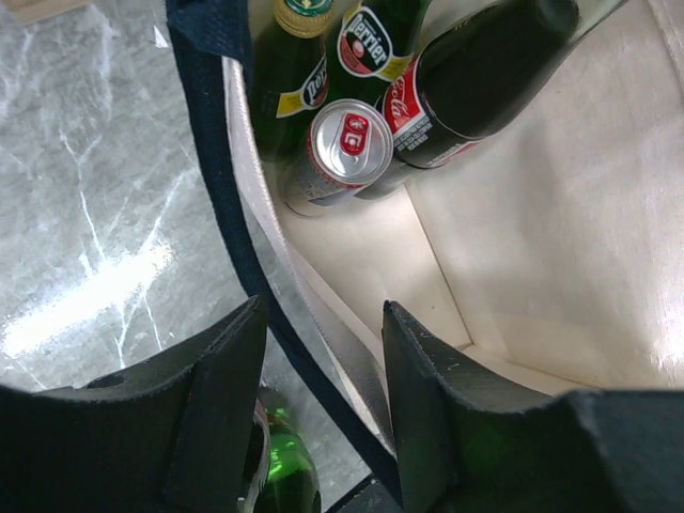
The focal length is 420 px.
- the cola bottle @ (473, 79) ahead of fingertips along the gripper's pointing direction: 11cm
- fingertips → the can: 13cm
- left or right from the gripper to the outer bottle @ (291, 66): left
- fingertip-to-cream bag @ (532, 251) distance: 20cm
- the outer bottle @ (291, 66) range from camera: 23cm
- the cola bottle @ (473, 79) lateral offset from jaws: right: 7cm
